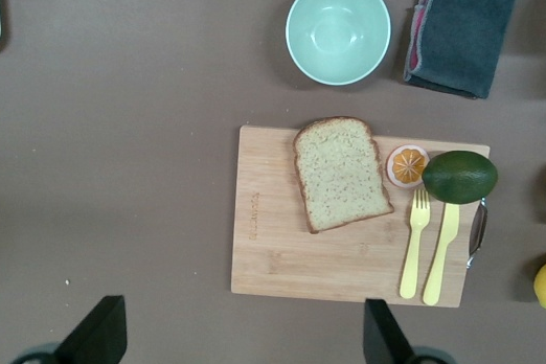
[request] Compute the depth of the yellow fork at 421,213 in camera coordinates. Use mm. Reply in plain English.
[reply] The distance between the lens and the yellow fork at 421,213 is 539 millimetres.
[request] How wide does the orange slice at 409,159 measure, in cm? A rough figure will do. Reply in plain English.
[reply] From the image, the width of the orange slice at 409,159 is estimated at 5 centimetres.
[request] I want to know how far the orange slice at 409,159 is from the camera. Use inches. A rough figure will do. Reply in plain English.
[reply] The camera is separated from the orange slice at 409,159 by 21 inches.
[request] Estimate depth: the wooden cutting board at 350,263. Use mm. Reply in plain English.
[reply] The wooden cutting board at 350,263 has a depth from the camera of 566 millimetres.
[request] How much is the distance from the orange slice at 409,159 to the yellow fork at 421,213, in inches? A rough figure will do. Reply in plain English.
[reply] The orange slice at 409,159 and the yellow fork at 421,213 are 3 inches apart.
